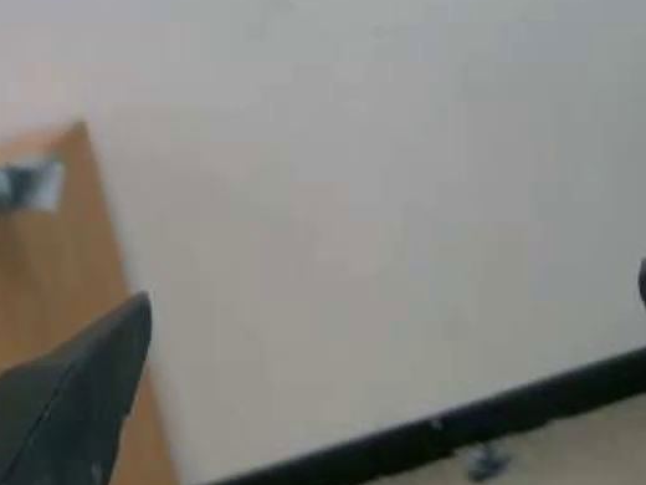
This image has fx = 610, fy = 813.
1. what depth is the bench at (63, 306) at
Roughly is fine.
About 57 centimetres.
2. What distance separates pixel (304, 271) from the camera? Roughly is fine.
About 77 centimetres.
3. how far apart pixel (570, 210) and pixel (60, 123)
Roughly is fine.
About 64 centimetres.
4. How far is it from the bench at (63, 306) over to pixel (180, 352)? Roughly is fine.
About 23 centimetres.
